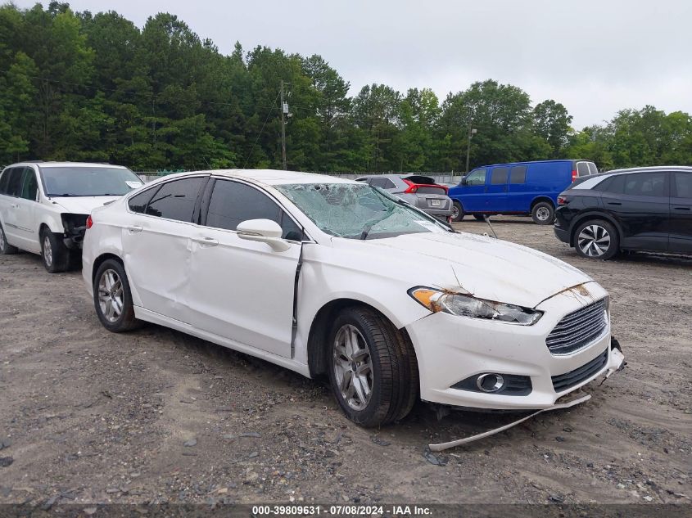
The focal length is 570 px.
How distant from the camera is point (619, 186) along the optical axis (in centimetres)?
970

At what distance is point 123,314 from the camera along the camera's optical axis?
521 centimetres

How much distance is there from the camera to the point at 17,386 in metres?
4.10

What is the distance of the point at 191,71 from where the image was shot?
5778cm

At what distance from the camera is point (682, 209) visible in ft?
28.8

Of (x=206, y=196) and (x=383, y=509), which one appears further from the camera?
(x=206, y=196)

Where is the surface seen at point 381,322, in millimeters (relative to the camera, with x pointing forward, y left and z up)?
(3283, -204, -366)

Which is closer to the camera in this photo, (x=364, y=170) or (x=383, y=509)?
(x=383, y=509)

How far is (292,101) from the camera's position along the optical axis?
221ft

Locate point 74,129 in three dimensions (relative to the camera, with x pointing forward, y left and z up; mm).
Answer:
(50094, 24013, 11462)

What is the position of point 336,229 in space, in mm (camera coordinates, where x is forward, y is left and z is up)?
(3889, 68, 203)

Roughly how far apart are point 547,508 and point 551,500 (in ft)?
0.26

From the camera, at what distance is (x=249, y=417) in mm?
3623

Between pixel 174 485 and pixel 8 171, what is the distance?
31.2 feet

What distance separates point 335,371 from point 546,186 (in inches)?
590

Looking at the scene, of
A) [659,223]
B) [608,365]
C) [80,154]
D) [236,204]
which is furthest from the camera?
[80,154]

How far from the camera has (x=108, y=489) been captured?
2.79m

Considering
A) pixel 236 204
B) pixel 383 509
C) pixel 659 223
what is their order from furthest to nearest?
pixel 659 223 > pixel 236 204 > pixel 383 509

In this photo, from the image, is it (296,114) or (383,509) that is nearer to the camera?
(383,509)

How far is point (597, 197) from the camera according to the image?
9.81 m

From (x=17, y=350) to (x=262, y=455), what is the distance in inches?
117

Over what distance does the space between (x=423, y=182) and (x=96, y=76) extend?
50534 millimetres

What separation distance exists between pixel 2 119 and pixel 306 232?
2085 inches
